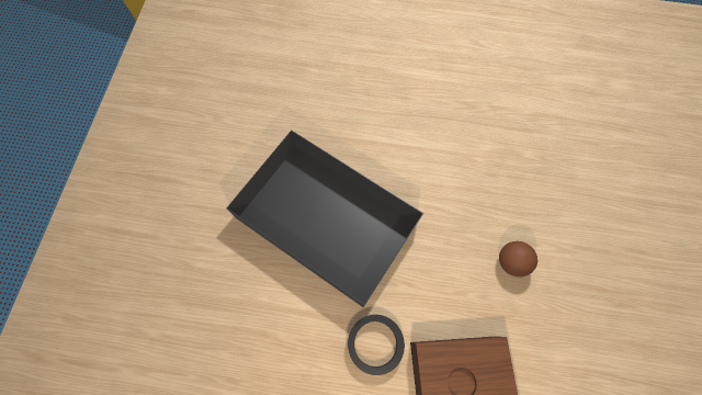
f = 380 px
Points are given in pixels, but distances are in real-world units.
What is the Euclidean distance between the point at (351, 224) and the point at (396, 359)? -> 26.1 cm.
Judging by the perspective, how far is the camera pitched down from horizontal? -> 71°.
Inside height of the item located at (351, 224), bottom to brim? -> 7.0 cm.
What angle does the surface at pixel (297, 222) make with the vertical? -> 90°.
